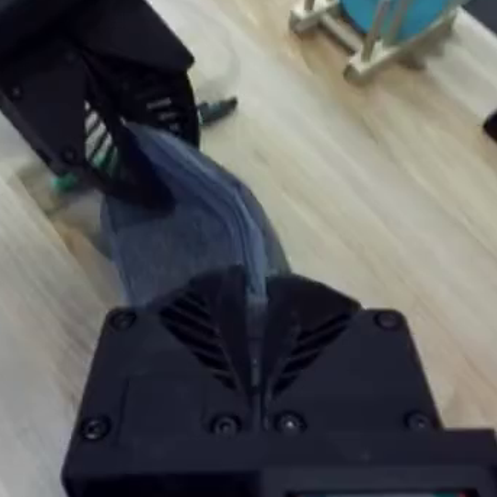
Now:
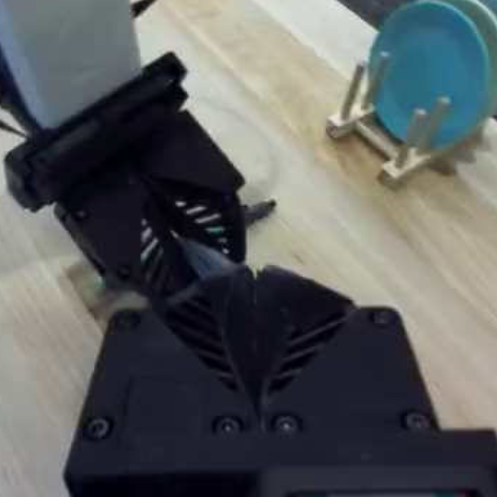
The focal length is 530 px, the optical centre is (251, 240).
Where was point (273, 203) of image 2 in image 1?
[234, 101]
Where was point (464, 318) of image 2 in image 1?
[428, 213]
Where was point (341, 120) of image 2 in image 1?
[305, 12]
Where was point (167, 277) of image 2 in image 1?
[118, 165]
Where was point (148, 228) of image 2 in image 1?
[92, 112]
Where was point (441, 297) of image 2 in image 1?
[406, 193]
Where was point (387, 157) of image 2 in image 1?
[353, 50]
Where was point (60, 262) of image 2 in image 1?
[10, 164]
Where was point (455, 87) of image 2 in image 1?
out of view
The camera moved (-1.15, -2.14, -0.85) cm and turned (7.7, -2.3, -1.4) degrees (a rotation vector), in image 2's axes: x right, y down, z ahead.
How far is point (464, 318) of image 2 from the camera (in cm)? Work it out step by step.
Match in image 1: (428, 213)
Lens distortion: small
Without the rotation = (428, 213) rotated by (-7.7, 2.3, 1.4) degrees = (452, 289)
Shift in y = 289 - 318 = -29 px
Pixels from centre = 289 - 240 = 49 px
Depth = (focal length * move down - pixels from centre * move ahead) / shift = (530 * (-2.14) - 49 * (-0.85)) / (-29) = (-1134.2 - (-41.65)) / (-29) = -1092.55 / (-29) = 37.7 cm
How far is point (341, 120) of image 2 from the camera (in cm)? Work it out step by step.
Match in image 1: (305, 12)
Lens distortion: small
Without the rotation = (305, 12) rotated by (-7.7, 2.3, 1.4) degrees = (328, 93)
Shift in y = 93 - 120 = -27 px
Pixels from centre = 93 - 240 = -147 px
Depth = (focal length * move down - pixels from centre * move ahead) / shift = (530 * (-2.14) - (-147) * (-0.85)) / (-27) = (-1134.2 - 124.95) / (-27) = -1259.15 / (-27) = 46.6 cm
